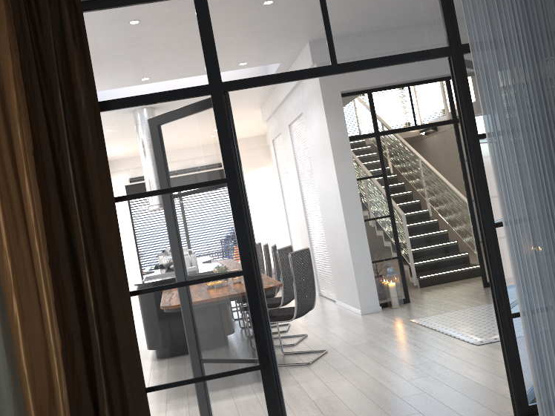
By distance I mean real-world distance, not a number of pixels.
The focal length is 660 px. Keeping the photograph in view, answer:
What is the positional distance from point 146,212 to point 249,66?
3.24ft

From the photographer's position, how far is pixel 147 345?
11.5ft

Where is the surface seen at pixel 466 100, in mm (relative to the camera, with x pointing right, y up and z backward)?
(1071, 612, -3818)

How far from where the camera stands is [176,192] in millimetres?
3553

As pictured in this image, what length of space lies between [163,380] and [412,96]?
19.3 ft

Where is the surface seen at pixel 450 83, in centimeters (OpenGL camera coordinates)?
(218, 157, -845)

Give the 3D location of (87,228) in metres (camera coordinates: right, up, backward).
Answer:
(-0.92, -0.10, -3.16)

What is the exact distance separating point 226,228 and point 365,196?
485cm

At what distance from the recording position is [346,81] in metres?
8.05

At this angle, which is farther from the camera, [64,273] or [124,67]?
[124,67]

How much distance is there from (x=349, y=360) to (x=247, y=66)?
10.4 ft

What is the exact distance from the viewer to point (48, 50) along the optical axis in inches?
123

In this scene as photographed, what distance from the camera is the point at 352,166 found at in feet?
26.3

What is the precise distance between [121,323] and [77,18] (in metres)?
1.50

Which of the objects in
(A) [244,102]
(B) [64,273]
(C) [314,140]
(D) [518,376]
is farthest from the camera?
(A) [244,102]

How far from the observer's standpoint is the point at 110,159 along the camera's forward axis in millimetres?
3504

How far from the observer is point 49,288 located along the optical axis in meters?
3.14

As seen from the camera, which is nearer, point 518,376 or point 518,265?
point 518,265

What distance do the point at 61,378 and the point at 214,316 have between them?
86cm

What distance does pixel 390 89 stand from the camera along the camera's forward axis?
8.33 m

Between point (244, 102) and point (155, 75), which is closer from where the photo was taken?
point (155, 75)

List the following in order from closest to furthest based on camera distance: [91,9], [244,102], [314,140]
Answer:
[91,9] < [314,140] < [244,102]

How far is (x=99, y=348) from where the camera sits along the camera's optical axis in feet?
10.1
